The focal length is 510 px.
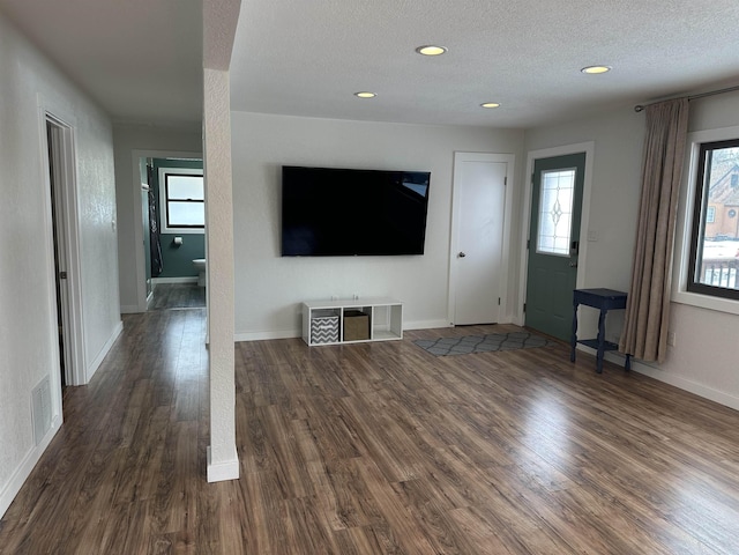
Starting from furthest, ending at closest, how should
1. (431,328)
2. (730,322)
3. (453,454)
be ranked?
(431,328)
(730,322)
(453,454)

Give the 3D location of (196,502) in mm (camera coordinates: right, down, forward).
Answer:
(-846, 1100, 2477)

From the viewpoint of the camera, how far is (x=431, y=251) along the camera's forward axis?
610 centimetres

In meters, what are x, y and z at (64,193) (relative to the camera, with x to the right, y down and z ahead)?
(-2.33, -0.64, 3.85)

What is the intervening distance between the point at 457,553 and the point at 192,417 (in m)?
2.07

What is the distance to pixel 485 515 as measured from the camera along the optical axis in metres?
2.42

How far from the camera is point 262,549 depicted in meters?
2.14

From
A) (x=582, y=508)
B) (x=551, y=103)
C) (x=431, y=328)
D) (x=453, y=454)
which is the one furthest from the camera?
(x=431, y=328)

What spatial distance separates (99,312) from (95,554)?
10.2ft

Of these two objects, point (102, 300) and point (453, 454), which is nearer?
point (453, 454)

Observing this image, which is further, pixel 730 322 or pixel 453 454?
pixel 730 322

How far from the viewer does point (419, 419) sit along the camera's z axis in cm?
352

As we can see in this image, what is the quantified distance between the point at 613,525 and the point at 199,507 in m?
1.96

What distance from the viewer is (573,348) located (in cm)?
487

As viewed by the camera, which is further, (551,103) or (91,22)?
(551,103)

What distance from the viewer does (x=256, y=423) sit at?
3391 mm

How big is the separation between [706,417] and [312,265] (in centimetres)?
384

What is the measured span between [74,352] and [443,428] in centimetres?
295

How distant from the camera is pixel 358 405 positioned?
3.75 metres

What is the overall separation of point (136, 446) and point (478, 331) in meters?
4.10

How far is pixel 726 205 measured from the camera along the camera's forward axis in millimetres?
3885

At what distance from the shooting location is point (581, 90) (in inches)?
159

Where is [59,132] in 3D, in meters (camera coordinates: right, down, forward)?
(-2.32, -1.08, 3.78)
